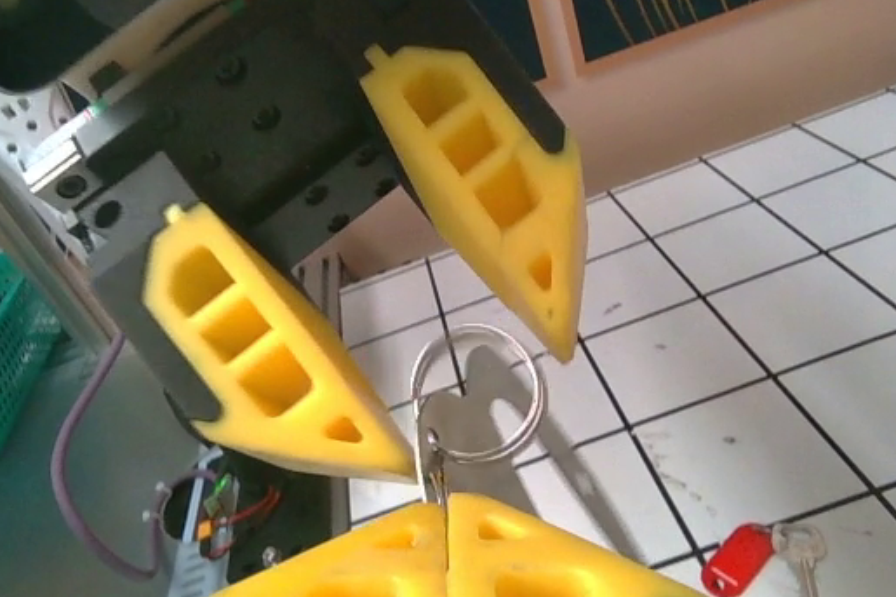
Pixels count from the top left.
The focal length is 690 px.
Query: Poking the red tag at (747, 550) so it moves toward the image's vertical centre line: right or left side?
Result: right
Query: Does the left half of the photo contain more or less of the red tag at (747, 550) than the right half?
Result: less
